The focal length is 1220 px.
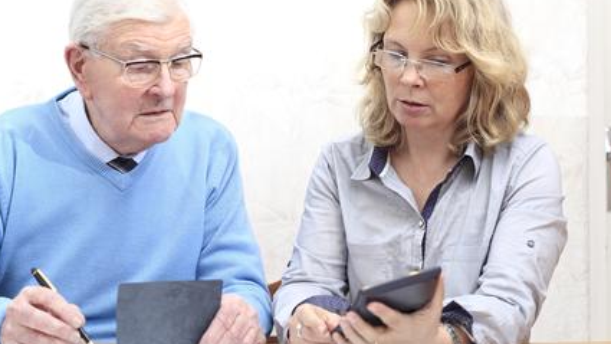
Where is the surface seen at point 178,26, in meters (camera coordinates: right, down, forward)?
(-0.23, -0.26, 2.18)

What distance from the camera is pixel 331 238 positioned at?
2.33 meters

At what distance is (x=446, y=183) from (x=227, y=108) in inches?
46.9

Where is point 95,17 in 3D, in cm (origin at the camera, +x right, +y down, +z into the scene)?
(-38, -28, 219)

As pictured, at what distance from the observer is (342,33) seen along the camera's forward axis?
339 cm

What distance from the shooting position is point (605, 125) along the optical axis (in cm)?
377

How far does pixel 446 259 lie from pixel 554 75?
1432 millimetres

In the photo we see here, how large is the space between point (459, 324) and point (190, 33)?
2.35 ft

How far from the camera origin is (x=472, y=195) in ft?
7.47

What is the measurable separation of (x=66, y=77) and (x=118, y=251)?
113 cm

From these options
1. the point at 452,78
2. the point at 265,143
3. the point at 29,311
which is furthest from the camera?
the point at 265,143

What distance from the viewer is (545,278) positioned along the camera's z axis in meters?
2.16

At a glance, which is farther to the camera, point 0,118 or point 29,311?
point 0,118

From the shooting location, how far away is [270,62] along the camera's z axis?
338 cm

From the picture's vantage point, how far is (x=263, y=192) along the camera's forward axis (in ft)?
11.2

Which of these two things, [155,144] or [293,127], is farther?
[293,127]

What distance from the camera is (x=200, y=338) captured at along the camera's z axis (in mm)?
1903

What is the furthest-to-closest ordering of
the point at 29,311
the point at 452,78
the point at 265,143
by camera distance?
the point at 265,143
the point at 452,78
the point at 29,311

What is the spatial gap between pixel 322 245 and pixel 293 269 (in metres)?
0.08

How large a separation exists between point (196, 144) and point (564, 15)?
5.03 ft

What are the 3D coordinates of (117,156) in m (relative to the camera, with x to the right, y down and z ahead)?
(-0.36, -0.03, 2.31)

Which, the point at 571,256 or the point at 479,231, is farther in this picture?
the point at 571,256

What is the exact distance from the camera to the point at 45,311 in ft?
6.15
